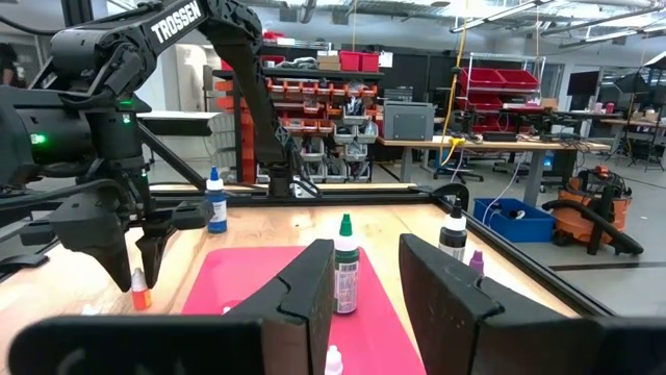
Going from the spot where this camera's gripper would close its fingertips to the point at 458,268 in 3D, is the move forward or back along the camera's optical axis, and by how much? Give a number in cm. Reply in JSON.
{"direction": "back", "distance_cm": 3.1}

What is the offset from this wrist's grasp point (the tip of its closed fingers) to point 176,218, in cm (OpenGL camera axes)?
(-17.3, -1.2, -23.3)

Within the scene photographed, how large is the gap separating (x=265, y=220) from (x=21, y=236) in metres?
0.38

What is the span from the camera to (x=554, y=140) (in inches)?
101.81

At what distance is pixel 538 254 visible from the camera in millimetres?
2245

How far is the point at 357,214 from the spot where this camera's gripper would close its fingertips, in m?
0.60

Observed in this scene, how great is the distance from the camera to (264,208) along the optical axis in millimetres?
722

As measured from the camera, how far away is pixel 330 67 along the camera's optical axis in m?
2.24

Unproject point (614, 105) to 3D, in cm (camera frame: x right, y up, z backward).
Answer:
(316.0, 93.4, -374.8)

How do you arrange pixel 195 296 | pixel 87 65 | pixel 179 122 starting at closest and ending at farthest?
pixel 87 65
pixel 195 296
pixel 179 122

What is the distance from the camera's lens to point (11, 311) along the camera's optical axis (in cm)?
37.2

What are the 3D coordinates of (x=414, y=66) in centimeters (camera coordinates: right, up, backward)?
(97.7, 149.7, -409.7)

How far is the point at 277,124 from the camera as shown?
67.9cm

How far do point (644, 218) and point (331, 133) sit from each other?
2901mm

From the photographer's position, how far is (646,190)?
380.0 cm

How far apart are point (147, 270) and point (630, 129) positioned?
5.24m

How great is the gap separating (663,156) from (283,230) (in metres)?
5.20

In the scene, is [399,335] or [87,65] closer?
[87,65]

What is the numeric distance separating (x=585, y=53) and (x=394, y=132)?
4.25m

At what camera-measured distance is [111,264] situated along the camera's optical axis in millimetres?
312

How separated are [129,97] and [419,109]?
215.1cm

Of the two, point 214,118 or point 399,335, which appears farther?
point 214,118

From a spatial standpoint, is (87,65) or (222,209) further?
(222,209)

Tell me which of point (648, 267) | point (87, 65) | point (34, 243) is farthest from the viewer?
point (648, 267)

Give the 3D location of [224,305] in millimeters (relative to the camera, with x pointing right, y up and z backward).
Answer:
(-131, -138, -394)

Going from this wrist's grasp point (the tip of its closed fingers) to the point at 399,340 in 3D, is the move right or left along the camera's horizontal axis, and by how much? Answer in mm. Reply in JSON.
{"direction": "right", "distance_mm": 56}

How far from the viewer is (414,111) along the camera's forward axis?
227.8cm
